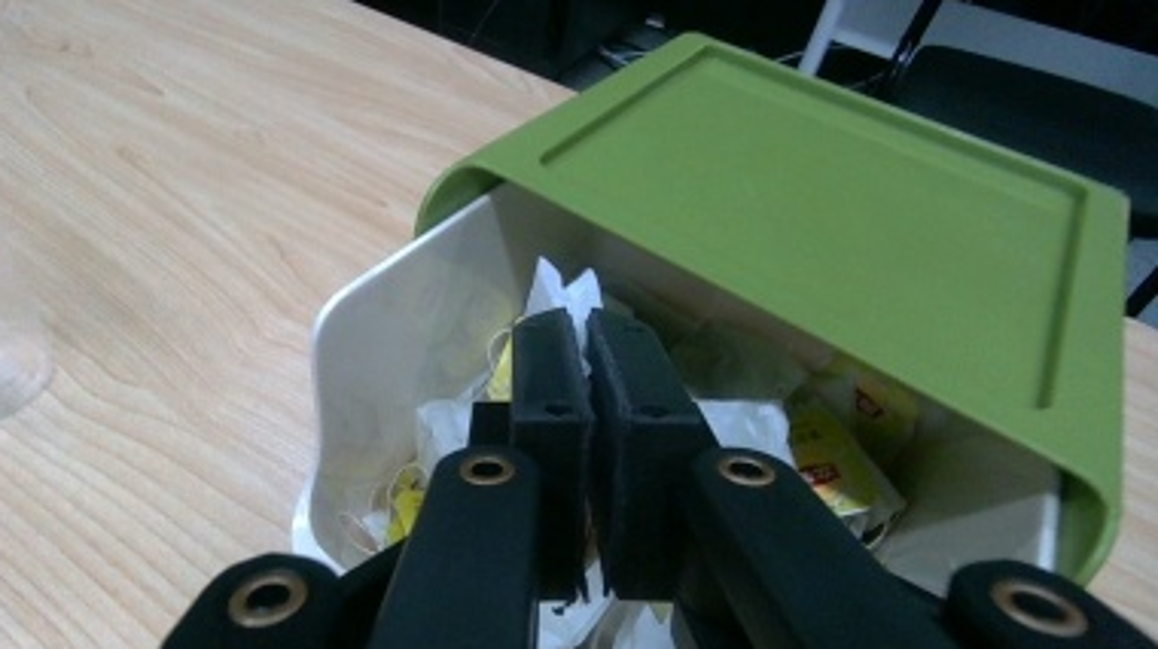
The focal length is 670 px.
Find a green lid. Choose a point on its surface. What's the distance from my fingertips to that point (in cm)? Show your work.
Where the fingertips would meet: pixel (563, 376), depth ~ 11.2 cm
Green lid: pixel (927, 248), depth ~ 15.8 cm
Forward = object depth - fingertip depth = 15.8 - 11.2 = 4.6 cm
Right of the fingertips ~ 9.1 cm
Down from the fingertips ~ -2.8 cm
Straight-line distance = sqrt(forward**2 + right**2 + down**2) = sqrt(4.6**2 + 9.1**2 + (-2.8)**2) = 10.6 cm
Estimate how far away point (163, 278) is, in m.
0.300
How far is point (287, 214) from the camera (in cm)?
34.1
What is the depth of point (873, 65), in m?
1.760
